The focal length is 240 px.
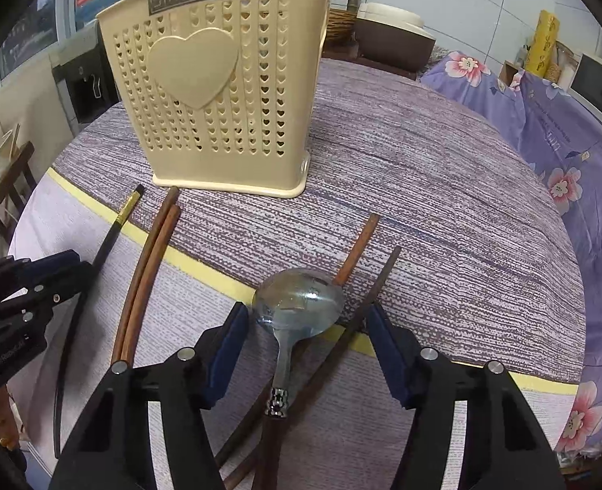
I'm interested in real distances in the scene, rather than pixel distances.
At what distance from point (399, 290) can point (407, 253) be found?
2.9 centimetres

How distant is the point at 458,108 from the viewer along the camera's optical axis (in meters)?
0.340

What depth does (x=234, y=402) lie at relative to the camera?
9.9 centimetres

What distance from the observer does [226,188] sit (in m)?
0.174

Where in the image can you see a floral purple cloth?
(564,166)

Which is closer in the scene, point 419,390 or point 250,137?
point 419,390

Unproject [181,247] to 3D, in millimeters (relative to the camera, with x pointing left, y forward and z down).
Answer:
(78, 147, 1)

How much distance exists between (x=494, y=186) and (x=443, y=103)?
9.65 inches

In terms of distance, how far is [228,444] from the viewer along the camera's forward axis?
8.5cm

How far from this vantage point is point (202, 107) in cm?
11.9

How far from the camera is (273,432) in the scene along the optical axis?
0.084m

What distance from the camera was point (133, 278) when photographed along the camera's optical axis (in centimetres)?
12.6

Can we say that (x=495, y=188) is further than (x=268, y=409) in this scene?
Yes

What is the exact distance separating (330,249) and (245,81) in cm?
11.2

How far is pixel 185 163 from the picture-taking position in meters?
0.160

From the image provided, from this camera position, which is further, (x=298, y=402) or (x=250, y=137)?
(x=250, y=137)

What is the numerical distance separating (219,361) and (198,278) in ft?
0.237

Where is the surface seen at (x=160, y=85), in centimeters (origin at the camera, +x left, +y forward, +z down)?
(8.4, 10.4, -9.4)

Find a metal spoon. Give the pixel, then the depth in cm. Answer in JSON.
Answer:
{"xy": [299, 301], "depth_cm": 10.9}
